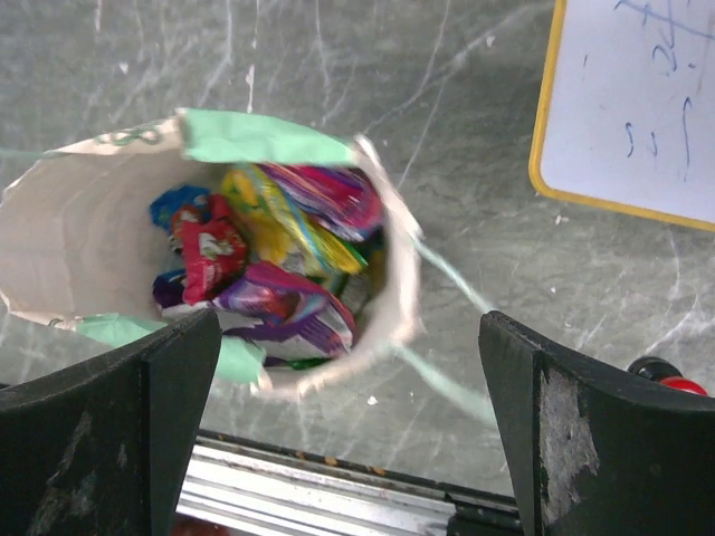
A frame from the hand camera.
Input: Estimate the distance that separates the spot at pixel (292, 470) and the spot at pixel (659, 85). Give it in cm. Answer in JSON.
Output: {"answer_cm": 50.7}
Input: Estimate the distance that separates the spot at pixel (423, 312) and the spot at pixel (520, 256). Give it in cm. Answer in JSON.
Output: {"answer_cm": 11.0}
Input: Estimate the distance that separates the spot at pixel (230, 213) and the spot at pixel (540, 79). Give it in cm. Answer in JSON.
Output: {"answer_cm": 31.6}
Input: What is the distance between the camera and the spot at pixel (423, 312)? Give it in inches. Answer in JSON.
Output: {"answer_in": 17.9}
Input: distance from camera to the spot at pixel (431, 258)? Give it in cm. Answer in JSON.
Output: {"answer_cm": 45.1}
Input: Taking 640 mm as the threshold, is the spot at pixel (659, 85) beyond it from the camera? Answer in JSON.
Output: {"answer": false}
